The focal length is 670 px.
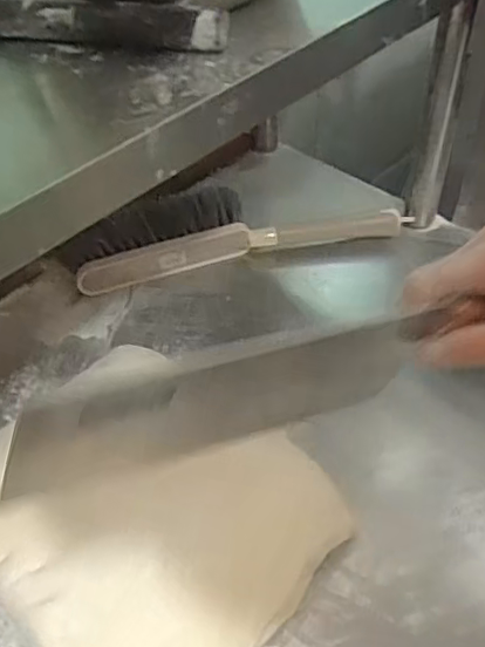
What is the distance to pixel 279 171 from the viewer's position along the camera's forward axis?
35.11 inches

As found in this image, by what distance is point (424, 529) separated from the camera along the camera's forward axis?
1.810 ft

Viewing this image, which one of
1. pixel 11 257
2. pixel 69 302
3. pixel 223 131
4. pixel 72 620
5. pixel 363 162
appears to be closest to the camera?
pixel 72 620

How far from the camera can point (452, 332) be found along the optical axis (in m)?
0.35

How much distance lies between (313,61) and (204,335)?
295 millimetres

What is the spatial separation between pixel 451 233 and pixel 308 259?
0.17 metres

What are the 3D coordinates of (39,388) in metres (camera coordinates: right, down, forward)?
(-0.203, 0.065, 0.653)

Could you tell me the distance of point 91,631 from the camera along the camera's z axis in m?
0.43

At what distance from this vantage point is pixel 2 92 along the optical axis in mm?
580

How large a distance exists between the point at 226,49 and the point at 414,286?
250 millimetres

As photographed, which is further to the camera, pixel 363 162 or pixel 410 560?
pixel 363 162

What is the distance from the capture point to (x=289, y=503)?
0.51m

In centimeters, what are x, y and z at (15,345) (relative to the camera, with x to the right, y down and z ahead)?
(-24.0, 2.3, 69.4)

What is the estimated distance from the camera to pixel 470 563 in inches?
20.91

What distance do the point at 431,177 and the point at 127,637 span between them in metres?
0.58

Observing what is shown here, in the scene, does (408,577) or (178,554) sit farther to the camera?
(408,577)

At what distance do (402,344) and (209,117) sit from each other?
216mm

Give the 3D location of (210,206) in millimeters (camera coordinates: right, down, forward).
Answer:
(-39, -135, 791)

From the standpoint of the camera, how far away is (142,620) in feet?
1.43

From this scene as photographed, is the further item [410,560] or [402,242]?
[402,242]

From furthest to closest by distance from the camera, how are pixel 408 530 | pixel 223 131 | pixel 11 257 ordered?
pixel 11 257 → pixel 408 530 → pixel 223 131

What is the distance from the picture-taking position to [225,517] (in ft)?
1.59

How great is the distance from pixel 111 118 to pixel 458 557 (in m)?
0.42
